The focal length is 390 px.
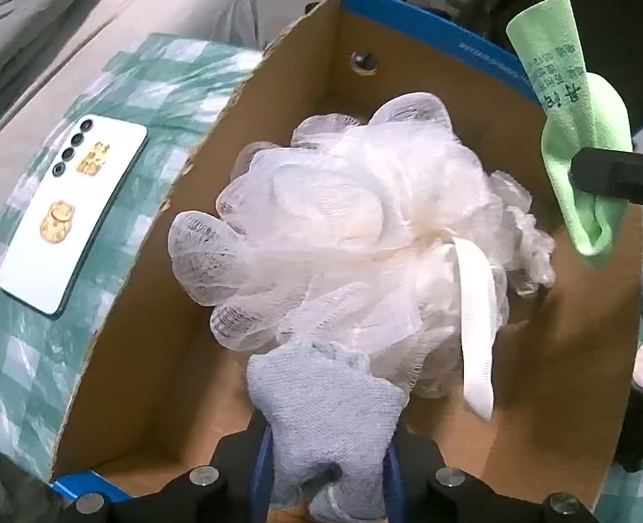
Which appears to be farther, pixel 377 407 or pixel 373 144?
pixel 373 144

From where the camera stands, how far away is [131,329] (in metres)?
0.14

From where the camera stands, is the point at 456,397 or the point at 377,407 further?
the point at 456,397

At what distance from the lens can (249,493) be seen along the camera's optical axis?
0.07 meters

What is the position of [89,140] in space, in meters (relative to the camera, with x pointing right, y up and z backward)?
(-0.188, 0.103, -0.263)

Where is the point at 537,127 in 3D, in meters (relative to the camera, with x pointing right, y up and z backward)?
(0.149, 0.098, -0.229)

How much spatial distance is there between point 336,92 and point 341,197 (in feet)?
0.65

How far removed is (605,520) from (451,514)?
31.7cm

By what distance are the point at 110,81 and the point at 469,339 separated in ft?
1.16

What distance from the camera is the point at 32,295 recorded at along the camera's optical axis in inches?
8.74

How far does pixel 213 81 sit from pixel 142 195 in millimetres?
119

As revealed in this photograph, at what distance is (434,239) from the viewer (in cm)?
14.4

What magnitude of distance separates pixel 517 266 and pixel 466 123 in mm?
114

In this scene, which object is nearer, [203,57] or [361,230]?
[361,230]

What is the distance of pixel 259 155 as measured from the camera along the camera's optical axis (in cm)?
13.5

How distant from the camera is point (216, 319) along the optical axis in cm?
14.3

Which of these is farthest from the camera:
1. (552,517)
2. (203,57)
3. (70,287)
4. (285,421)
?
(203,57)

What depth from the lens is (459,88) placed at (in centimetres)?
23.6

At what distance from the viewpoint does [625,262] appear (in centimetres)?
17.4

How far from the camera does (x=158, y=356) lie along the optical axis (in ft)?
0.60

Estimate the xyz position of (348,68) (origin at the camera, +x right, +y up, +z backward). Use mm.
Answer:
(20, 145, -263)

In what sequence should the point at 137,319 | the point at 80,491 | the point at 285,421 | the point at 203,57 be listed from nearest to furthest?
the point at 285,421 → the point at 80,491 → the point at 137,319 → the point at 203,57

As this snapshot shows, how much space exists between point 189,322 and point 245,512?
159mm
